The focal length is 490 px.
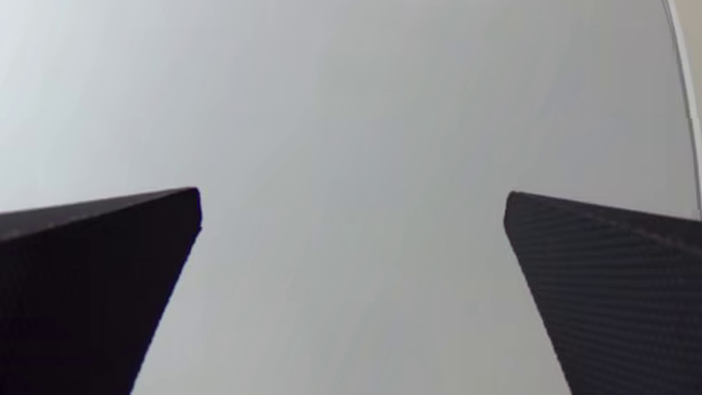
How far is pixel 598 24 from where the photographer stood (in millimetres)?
635

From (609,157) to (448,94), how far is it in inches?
9.76

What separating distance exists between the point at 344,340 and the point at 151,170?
32.3 cm

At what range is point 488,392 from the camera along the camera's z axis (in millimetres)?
580

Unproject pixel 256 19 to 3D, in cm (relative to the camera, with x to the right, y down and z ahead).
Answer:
(-13.1, -24.0, 62.8)

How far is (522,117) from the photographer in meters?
0.62

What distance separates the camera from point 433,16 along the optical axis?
63.1 centimetres

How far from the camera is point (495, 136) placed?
0.61m

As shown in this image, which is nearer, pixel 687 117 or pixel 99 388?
pixel 99 388

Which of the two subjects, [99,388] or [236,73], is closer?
[99,388]

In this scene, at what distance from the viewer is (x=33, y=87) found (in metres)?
0.61

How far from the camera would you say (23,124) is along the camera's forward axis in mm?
608

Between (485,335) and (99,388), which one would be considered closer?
(99,388)

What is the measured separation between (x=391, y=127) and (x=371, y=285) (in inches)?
7.87

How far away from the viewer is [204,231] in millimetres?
597

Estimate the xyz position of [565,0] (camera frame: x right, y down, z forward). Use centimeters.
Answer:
(32.4, -27.9, 63.8)

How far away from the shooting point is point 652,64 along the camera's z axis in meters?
0.63

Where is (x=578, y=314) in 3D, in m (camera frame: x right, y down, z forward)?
(0.041, 0.023, 0.081)

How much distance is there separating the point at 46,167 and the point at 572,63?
763 millimetres

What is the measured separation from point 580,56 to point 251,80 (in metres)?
0.46

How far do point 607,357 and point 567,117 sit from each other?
616 mm
